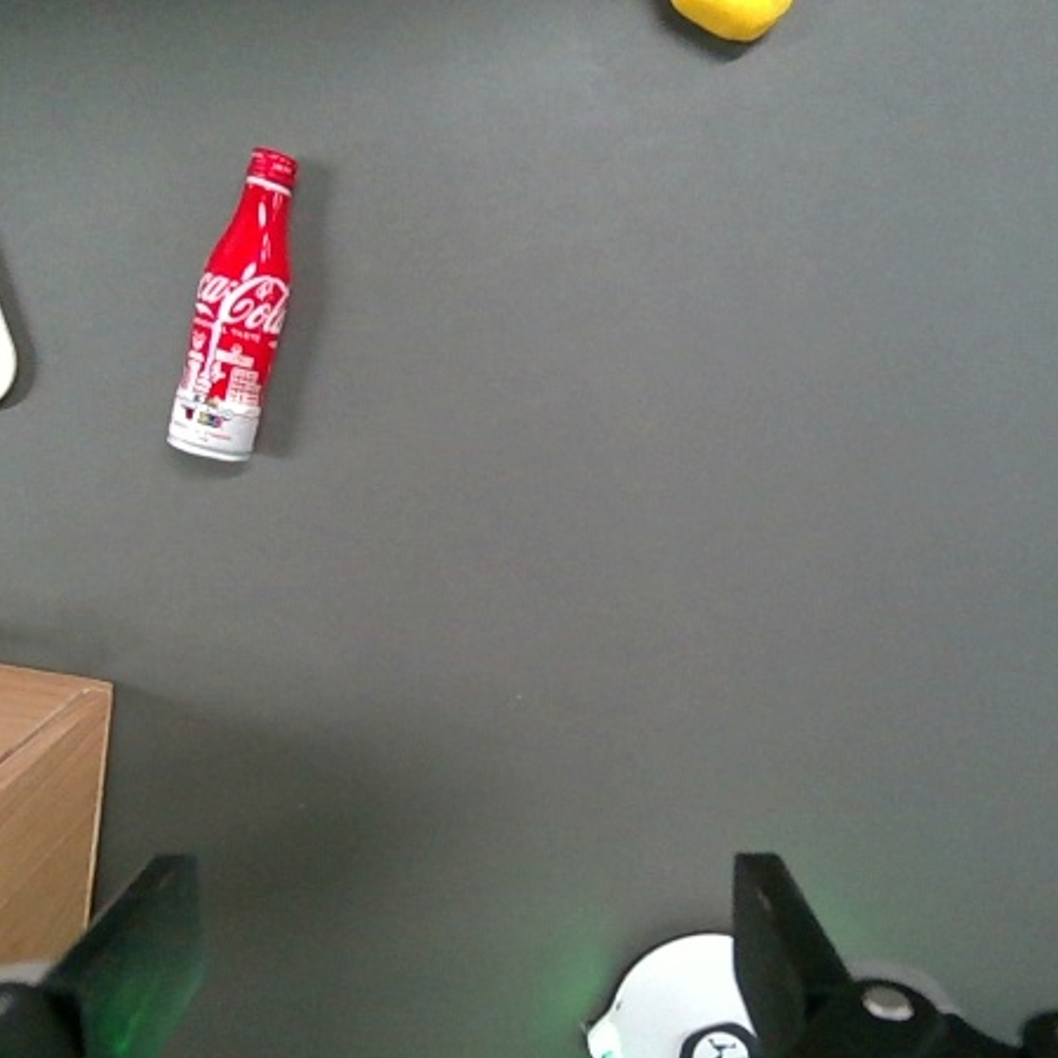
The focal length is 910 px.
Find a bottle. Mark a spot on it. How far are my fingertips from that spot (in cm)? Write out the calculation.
Where the fingertips would meet: at (456, 872), depth ≈ 15.5 cm
Bottle: at (245, 283), depth ≈ 55.1 cm
Forward = object depth - fingertip depth = 55.1 - 15.5 = 39.6 cm
Right of the fingertips ≈ -15.4 cm
Down from the fingertips ≈ -22.3 cm
Straight-line distance = sqrt(forward^2 + right^2 + down^2) = sqrt(39.6^2 + (-15.4)^2 + (-22.3)^2) = 48.0 cm
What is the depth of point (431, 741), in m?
0.662
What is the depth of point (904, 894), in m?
0.717
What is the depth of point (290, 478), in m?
0.616
